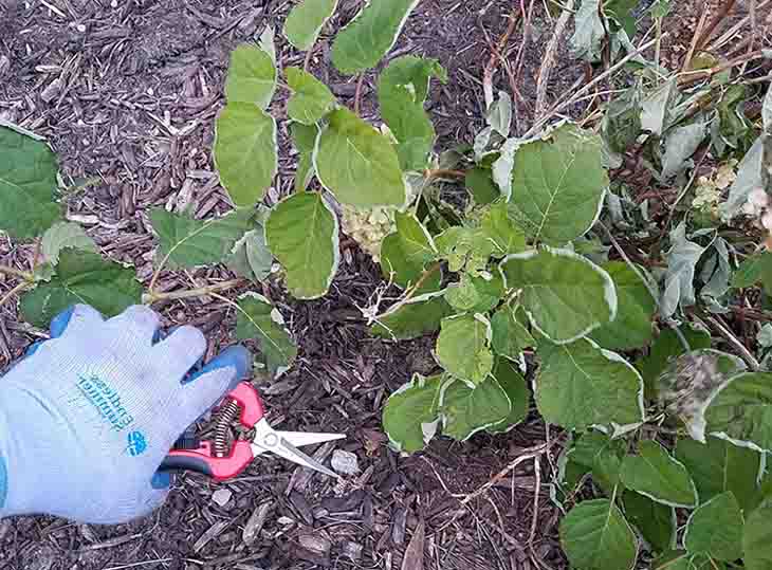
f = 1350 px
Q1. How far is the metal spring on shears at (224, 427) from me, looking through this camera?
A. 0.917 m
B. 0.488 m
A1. A. 0.917 m

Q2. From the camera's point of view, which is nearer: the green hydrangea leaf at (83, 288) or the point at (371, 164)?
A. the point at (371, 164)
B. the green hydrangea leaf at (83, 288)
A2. A. the point at (371, 164)

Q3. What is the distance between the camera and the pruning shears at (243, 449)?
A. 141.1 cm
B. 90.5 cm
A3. B. 90.5 cm

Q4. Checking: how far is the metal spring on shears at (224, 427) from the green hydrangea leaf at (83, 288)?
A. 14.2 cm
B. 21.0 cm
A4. A. 14.2 cm

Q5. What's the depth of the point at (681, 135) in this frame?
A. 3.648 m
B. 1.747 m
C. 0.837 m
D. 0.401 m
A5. C. 0.837 m

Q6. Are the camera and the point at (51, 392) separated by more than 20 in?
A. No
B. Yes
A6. B. Yes

